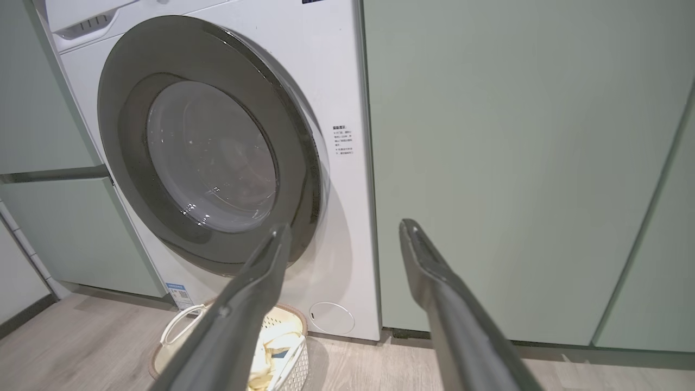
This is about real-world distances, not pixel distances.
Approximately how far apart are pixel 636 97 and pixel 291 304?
69.5 cm

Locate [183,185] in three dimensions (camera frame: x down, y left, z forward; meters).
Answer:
(-0.019, 0.352, 0.574)

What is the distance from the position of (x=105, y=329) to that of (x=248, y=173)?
2.551 ft

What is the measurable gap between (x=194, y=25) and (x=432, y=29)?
1.080 feet

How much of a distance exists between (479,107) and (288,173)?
11.70 inches

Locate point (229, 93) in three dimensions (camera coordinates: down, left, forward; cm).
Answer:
(-15.9, 18.1, 41.2)

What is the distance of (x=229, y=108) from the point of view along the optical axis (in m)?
0.455

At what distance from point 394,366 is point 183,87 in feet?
2.321

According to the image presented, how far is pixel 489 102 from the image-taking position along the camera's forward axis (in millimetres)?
354

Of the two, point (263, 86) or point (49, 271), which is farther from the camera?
point (49, 271)

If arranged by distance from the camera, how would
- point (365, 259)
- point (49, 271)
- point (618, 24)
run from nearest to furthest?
1. point (618, 24)
2. point (365, 259)
3. point (49, 271)

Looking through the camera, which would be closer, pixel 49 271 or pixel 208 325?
pixel 208 325

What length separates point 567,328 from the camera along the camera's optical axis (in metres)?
0.488

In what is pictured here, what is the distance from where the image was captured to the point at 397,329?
1.986 ft

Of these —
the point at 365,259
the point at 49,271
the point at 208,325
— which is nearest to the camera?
the point at 208,325

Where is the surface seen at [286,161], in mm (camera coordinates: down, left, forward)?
(-53, 94, 423)

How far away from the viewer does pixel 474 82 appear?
348 millimetres

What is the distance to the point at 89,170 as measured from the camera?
595 mm

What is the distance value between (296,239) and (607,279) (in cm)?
54.2

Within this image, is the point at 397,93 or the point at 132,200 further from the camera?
the point at 132,200

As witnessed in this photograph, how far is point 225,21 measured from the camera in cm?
38.1

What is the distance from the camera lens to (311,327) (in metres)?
0.642

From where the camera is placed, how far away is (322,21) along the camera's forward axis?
35.4cm
